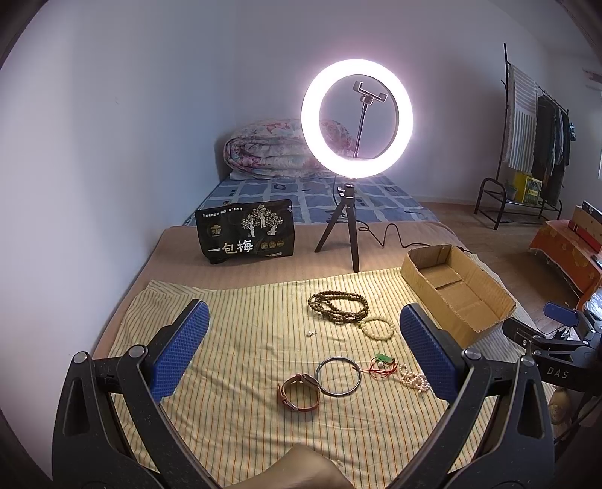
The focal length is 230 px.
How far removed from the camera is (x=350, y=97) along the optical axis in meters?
1.50

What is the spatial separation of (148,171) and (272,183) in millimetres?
709

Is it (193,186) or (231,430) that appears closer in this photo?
(231,430)

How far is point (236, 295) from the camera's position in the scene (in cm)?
46.2

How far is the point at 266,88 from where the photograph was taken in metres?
1.44

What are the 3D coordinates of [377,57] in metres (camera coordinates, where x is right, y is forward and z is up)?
(0.588, 1.320, 1.386)

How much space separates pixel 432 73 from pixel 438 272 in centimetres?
183.5

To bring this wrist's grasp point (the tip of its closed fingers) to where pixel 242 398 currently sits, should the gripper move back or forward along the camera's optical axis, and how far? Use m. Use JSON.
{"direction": "forward", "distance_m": 0.142}

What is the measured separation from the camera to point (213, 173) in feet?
3.79

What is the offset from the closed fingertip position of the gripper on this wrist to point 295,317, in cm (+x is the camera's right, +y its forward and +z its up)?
(-1.1, 28.8, -11.5)

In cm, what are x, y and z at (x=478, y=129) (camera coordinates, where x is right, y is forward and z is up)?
(168.5, 155.2, 102.5)

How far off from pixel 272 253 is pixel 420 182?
5.880 feet

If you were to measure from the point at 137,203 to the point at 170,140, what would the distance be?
286mm

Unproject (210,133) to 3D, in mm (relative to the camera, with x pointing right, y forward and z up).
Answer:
(-471, 1043, 535)

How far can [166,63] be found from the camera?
20.04 inches

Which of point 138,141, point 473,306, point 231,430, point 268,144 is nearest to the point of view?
point 231,430

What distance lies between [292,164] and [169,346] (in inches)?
49.73

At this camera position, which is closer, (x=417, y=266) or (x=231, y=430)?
(x=231, y=430)

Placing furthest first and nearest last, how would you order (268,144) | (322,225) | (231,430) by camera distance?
(268,144), (322,225), (231,430)

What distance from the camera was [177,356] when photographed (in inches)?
2.93

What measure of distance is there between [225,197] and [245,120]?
33.83 inches

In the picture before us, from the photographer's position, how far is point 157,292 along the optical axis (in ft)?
1.46

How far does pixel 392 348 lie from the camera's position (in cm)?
34.7

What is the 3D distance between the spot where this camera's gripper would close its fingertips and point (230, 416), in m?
0.27

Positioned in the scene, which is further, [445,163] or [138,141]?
[445,163]

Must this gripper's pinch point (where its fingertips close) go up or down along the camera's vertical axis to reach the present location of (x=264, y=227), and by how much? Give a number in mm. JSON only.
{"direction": "up", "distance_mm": 59}

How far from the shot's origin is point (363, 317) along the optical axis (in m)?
0.42
